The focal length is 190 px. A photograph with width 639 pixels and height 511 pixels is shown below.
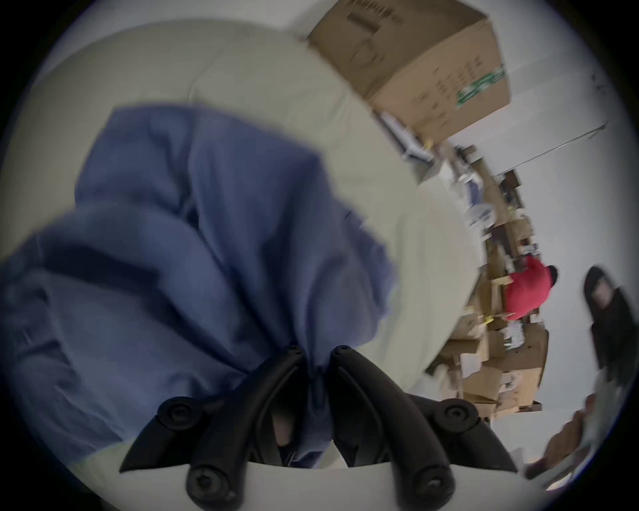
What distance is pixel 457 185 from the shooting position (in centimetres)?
38.7

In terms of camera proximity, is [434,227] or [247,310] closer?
[247,310]

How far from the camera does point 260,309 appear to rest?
107mm

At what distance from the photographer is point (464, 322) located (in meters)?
0.83

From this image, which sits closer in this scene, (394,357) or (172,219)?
(172,219)

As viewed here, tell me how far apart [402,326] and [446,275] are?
204 millimetres

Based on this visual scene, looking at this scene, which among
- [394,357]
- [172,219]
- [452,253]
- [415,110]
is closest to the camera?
[172,219]

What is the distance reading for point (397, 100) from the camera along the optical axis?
0.40 metres

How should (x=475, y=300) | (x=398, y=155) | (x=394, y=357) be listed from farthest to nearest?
(x=475, y=300) → (x=398, y=155) → (x=394, y=357)

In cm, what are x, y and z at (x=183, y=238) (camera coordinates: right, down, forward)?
(-8.2, -1.1, 9.4)

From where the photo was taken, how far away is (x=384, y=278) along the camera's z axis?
0.18 metres

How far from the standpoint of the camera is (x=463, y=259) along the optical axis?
0.43 m

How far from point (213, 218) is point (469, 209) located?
1.776ft

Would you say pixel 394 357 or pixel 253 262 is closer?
pixel 253 262

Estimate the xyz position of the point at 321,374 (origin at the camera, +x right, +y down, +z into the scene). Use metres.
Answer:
(0.001, 0.063, 0.088)

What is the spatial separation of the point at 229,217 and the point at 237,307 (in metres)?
0.06

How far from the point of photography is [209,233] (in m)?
0.11

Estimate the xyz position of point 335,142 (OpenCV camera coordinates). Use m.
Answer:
(0.021, -0.155, 0.226)

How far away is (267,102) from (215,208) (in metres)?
0.17

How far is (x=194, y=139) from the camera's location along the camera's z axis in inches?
4.29

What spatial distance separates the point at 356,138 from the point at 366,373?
308mm

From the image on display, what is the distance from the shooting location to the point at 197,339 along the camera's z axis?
0.09 metres

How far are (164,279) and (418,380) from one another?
0.31 metres
